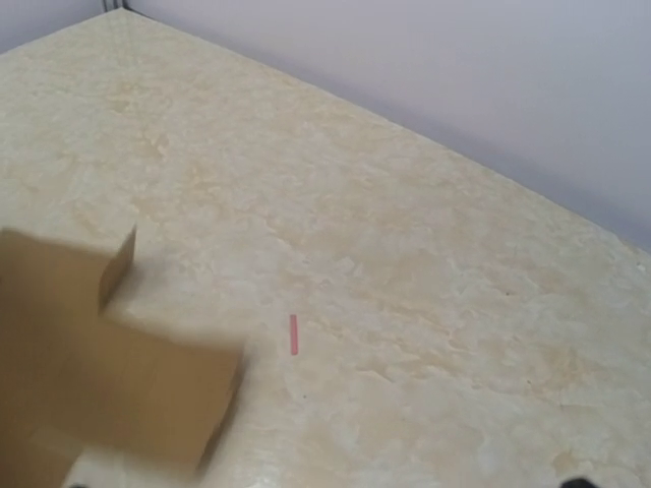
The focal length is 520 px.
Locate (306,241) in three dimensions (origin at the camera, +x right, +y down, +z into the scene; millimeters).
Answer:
(-12, -3, 440)

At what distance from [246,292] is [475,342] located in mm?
177

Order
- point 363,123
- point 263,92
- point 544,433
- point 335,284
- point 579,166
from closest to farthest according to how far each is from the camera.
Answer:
point 544,433
point 335,284
point 579,166
point 363,123
point 263,92

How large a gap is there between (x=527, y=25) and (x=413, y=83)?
0.153 m

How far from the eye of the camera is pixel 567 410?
326mm

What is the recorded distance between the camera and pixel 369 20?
54.6 centimetres

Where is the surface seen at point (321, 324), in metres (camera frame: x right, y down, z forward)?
(0.001, 0.059, 0.379)

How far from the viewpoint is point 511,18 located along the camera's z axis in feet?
1.424

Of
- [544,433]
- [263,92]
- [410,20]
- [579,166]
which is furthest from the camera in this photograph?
[263,92]

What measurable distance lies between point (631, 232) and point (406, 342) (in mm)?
269

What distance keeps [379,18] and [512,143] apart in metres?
0.196

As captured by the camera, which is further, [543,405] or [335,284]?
[335,284]

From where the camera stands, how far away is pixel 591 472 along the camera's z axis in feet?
0.965

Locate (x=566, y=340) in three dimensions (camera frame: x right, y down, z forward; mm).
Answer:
(186, 72, 367)

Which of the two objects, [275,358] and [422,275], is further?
[422,275]

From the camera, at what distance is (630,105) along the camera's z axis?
39.9 centimetres

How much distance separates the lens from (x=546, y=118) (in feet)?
1.525

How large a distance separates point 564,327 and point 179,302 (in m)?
0.297

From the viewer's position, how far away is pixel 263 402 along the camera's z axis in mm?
334

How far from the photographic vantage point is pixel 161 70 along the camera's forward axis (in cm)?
66.9

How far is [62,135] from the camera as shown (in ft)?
1.838

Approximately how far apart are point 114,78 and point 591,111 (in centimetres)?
58.1

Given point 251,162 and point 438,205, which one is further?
point 251,162
